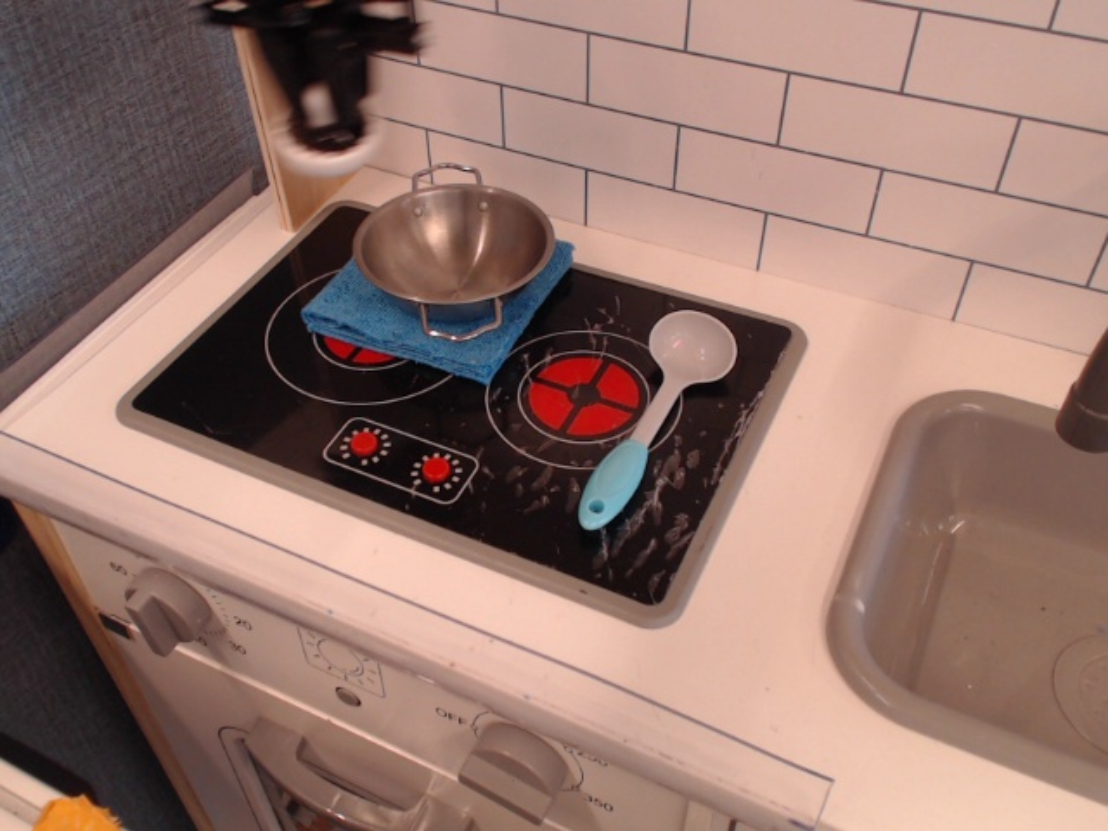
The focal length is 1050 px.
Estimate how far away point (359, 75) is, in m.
0.47
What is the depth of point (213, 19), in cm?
45.0
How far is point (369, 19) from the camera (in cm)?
43.0
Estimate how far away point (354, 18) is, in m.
0.43
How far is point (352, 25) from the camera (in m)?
0.43
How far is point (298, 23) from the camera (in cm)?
43.6
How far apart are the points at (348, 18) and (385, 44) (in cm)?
1.7
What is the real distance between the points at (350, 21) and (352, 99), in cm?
3.5
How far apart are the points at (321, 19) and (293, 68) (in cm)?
3.0
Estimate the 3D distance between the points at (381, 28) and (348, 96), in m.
0.04
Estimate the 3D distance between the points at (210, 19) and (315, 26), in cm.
5.5
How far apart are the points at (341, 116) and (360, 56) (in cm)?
2.7
